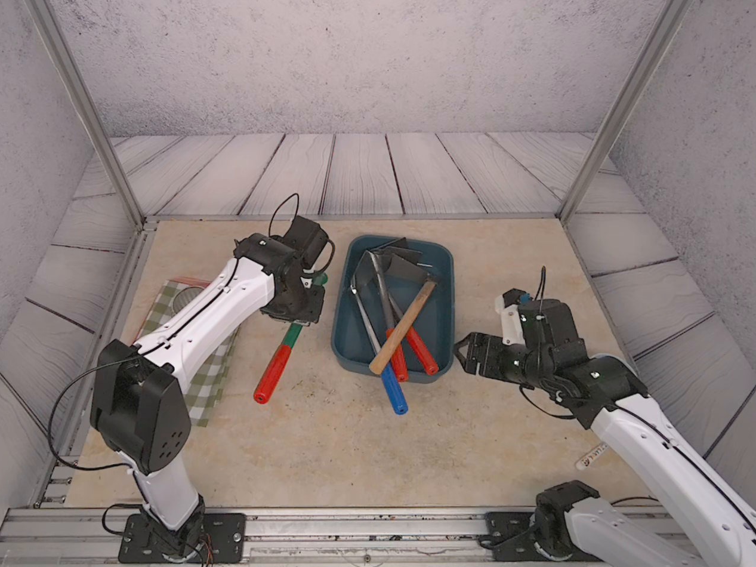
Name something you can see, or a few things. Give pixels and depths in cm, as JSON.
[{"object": "aluminium front rail", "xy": [392, 547], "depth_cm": 74.0}]
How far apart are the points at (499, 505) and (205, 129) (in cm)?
98.3
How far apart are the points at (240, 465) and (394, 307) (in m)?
0.432
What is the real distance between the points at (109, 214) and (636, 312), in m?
1.255
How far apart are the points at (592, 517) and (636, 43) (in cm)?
87.8
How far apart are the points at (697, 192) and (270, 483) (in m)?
0.941
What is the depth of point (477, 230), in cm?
121.1
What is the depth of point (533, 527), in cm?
74.4
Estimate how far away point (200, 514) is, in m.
0.675
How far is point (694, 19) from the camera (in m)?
0.828
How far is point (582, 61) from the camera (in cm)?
94.6
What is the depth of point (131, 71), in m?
0.958
